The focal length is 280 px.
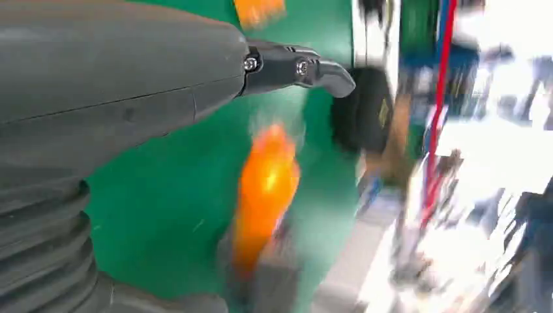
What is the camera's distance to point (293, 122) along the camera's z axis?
58.1 centimetres

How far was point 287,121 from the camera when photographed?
56.0 centimetres

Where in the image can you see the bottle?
(264,189)

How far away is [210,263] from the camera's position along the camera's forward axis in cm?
42.3

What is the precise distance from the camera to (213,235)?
0.421 m
